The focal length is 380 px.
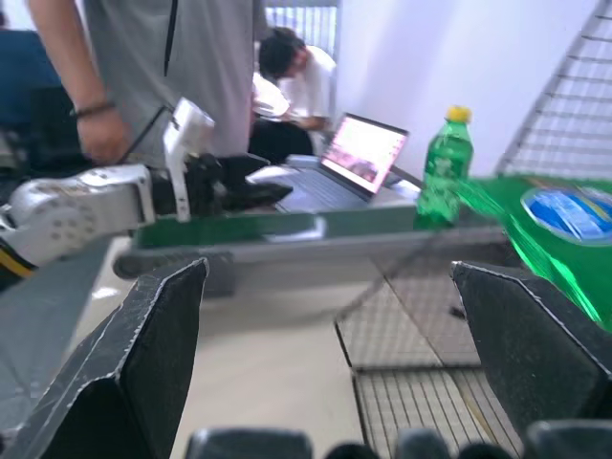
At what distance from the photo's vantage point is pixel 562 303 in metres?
0.07

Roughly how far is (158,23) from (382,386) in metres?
0.86

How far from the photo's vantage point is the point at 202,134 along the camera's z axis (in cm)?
38.1

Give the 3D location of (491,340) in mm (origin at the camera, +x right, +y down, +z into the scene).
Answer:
(43, 25, 85)

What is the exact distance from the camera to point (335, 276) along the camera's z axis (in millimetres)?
469

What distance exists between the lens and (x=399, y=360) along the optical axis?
0.36m

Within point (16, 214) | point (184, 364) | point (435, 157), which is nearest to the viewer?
point (184, 364)

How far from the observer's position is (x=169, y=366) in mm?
72

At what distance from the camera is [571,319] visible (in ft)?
0.22

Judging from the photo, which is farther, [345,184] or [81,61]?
[345,184]

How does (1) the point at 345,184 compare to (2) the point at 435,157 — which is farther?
(1) the point at 345,184

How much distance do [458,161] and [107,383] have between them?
534 millimetres

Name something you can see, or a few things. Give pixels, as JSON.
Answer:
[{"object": "laptop", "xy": [363, 153]}]

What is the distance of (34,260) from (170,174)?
14.0cm

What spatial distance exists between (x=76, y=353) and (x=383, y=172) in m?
0.97

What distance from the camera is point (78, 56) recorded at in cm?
67.0

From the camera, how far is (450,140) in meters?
0.52

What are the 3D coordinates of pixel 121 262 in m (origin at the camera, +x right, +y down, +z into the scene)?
(-0.197, 0.036, 0.413)
